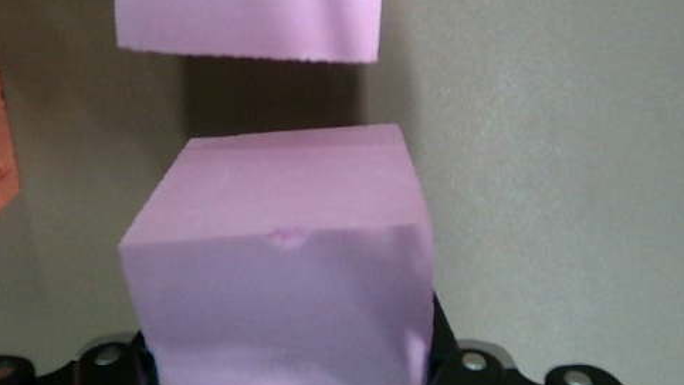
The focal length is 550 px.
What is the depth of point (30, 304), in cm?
21.5
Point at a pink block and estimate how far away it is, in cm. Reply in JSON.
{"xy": [277, 250], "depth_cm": 10.9}
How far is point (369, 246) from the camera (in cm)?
10.9
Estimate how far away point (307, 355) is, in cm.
11.8
